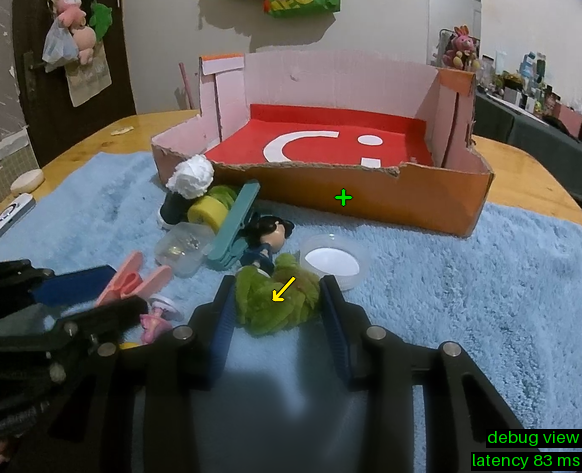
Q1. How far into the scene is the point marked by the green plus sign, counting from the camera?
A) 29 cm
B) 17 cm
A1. B

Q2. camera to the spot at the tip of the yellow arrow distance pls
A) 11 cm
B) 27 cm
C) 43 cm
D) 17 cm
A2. A

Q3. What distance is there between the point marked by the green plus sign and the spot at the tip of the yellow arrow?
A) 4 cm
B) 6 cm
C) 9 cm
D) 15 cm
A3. C

